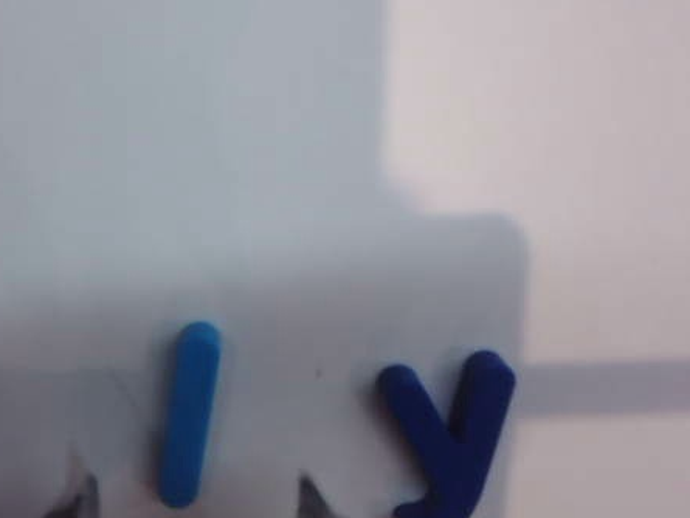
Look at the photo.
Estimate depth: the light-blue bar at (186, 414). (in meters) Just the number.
0.121

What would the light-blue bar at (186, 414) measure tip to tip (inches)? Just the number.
1.3

